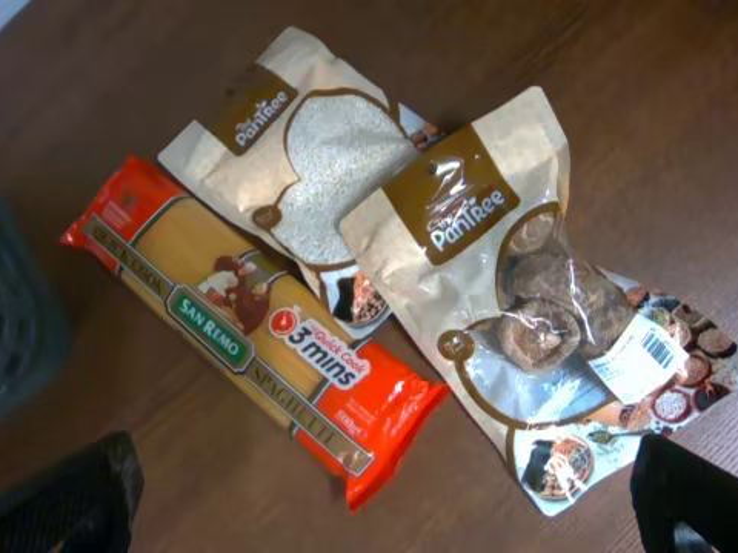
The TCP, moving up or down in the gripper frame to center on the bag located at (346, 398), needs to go 0.130 meters down.
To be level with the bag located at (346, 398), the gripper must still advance 0.183 meters.
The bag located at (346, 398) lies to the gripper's left.
